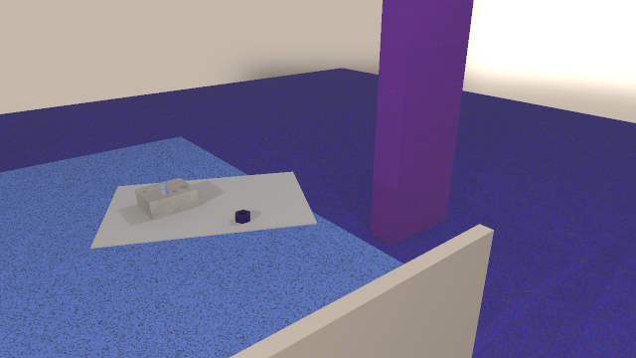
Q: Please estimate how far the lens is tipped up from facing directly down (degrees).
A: about 67 degrees
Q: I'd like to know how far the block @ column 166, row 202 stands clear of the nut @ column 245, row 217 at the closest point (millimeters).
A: about 91 mm
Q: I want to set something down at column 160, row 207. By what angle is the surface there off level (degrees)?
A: about 90 degrees
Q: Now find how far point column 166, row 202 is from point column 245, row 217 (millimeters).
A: about 148 mm
